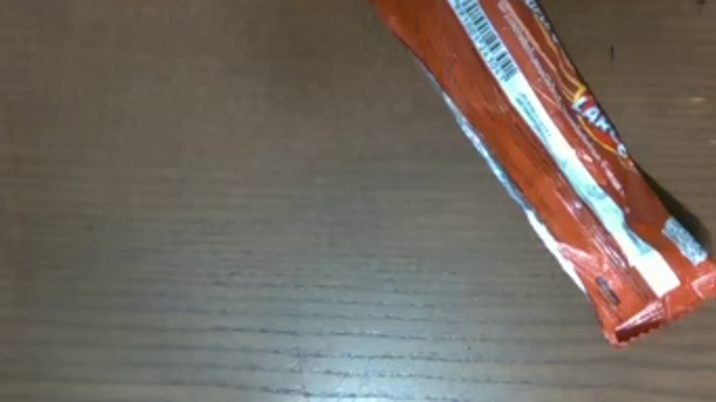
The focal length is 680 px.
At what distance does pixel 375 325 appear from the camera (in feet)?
0.847

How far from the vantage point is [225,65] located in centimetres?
24.7

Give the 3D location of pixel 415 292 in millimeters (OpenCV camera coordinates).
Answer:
(22, 35, 257)

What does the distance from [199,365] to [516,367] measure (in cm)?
12.2

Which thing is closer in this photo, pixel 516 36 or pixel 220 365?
pixel 516 36

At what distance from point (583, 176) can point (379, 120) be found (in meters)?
0.076

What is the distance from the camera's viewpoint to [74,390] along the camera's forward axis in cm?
26.0

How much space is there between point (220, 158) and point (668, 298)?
17.1cm

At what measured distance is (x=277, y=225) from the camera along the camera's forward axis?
0.253m

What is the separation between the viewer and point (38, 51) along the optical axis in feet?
0.806

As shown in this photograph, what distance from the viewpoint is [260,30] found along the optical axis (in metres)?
0.245

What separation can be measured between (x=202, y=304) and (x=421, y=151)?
0.099 metres

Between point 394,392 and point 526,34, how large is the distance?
0.467ft

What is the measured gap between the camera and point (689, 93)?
0.249 metres

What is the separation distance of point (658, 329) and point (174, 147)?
0.197 meters

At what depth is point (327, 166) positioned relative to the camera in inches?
9.88

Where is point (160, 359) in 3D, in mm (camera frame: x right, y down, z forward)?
(-73, 59, 259)

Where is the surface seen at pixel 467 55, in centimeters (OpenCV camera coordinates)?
(3.9, -5.1, 24.1)

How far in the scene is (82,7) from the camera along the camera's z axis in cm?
24.4
